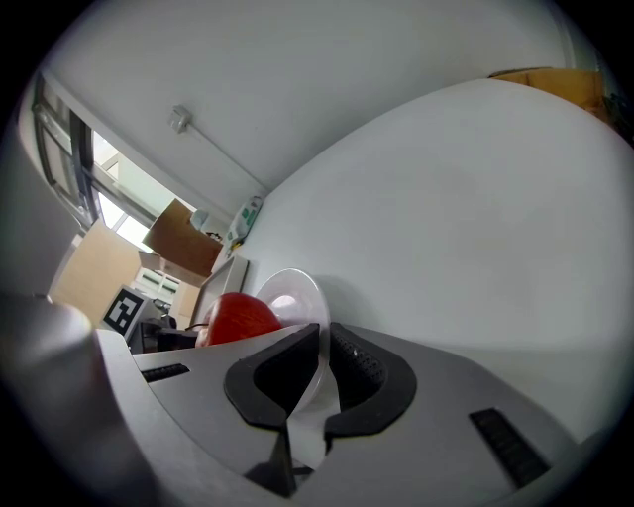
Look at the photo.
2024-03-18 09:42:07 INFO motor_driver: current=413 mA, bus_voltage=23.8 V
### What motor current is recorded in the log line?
413 mA.

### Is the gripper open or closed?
Closed on a white object.

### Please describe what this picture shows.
A fisheye view shows a gripper holding a white object above a white surface, with a red fruit, cardboard boxes and a window off to the left.

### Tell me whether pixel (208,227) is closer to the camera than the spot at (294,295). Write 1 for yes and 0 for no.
0

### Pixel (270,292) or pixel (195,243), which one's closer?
Pixel (270,292)

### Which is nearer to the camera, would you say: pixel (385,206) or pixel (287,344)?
Pixel (287,344)

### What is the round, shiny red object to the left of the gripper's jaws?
It appears to be a red apple.

